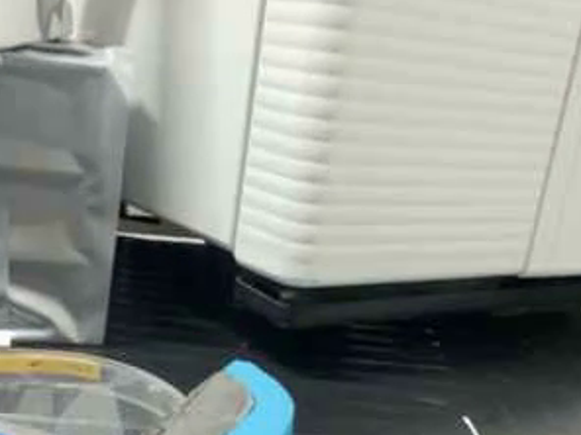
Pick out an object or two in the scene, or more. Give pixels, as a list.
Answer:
- narrow yellow-brown strip (0, 363)

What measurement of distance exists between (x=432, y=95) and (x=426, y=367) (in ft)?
0.37

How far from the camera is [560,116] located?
36.7 cm

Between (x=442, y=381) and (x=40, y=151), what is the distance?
0.18m

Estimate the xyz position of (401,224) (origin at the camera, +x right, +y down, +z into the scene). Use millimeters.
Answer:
(42, 3, 333)

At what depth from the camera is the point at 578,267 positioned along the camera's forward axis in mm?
400

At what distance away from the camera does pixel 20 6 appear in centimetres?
32.5

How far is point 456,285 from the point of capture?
0.37 metres

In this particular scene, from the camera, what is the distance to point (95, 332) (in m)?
0.34

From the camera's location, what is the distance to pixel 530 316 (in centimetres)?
43.8

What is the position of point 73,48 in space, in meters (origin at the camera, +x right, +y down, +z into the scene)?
(-0.084, -0.066, 0.337)

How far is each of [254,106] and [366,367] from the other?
0.377 ft

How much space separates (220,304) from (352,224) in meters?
0.11

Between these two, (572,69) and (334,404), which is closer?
(334,404)

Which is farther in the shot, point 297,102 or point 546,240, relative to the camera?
point 546,240

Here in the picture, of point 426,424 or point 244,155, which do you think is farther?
point 244,155

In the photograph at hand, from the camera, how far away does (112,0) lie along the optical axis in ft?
1.39

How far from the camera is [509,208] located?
1.194ft
